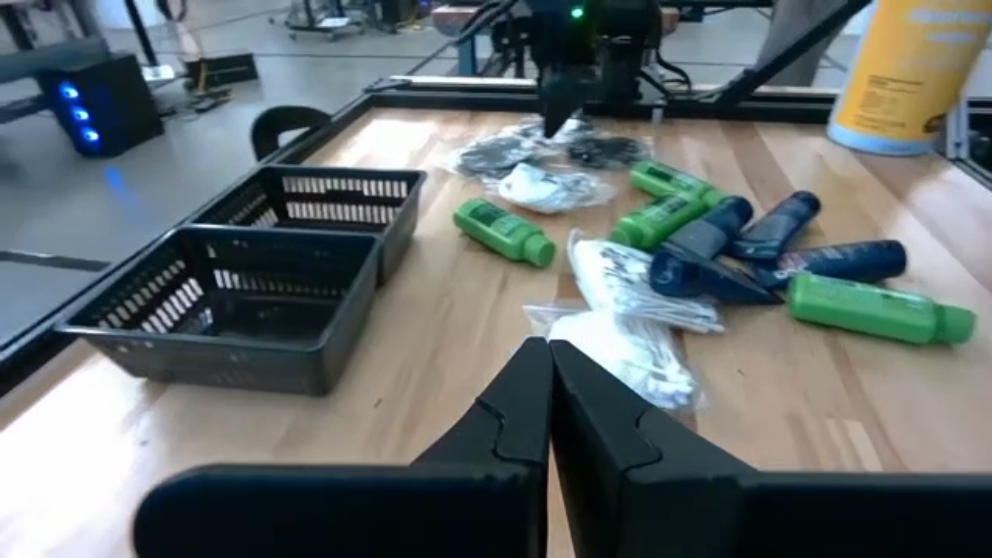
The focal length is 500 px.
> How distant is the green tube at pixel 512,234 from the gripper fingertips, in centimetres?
That's about 30.5 centimetres.
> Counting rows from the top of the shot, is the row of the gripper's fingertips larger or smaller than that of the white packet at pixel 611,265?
The row number is larger for the gripper's fingertips.
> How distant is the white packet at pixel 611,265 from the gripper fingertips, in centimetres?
That's about 24.9 centimetres.
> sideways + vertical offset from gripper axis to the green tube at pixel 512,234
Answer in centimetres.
In gripper coordinates, pointing the fingers straight at the green tube at pixel 512,234 calls for a shift of 0.1 centimetres to the left and 4.8 centimetres down.
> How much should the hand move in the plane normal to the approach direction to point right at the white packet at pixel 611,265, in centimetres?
Move 6.7 centimetres to the right and 5.2 centimetres down.
